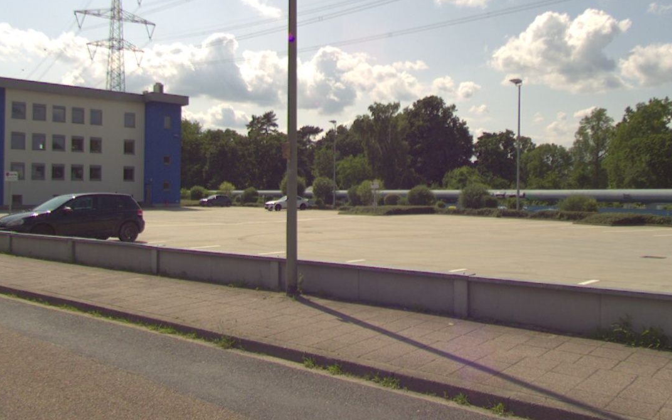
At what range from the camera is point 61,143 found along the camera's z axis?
240ft

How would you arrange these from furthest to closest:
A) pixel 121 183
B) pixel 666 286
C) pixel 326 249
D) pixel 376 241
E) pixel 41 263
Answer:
pixel 121 183, pixel 376 241, pixel 326 249, pixel 41 263, pixel 666 286

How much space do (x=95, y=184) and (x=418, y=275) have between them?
64431 mm

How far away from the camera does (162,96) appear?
235 feet

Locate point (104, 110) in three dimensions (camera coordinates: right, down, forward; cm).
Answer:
(-2596, -1080, 6980)

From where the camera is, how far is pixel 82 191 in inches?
2694

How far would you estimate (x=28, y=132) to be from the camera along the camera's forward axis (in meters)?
64.4

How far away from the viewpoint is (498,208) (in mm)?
42571

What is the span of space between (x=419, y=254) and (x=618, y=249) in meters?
6.53

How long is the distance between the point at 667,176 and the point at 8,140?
252ft

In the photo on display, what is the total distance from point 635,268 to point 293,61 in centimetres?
906

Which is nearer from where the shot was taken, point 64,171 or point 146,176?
point 64,171

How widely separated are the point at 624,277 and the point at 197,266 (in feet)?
25.0

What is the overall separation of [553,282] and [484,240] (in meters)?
11.0

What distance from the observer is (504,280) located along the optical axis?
10.9 meters

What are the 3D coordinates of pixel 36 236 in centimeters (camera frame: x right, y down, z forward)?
(-654, 55, 1375)

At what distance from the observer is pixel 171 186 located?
7348 cm

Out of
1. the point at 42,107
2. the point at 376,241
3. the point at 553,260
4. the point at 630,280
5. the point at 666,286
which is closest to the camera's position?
the point at 666,286

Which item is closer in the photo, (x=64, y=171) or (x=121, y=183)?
(x=64, y=171)

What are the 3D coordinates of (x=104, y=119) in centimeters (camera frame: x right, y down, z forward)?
(-2598, -990, 6990)

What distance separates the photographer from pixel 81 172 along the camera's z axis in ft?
225

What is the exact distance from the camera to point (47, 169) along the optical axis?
216ft

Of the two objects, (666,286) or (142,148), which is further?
(142,148)
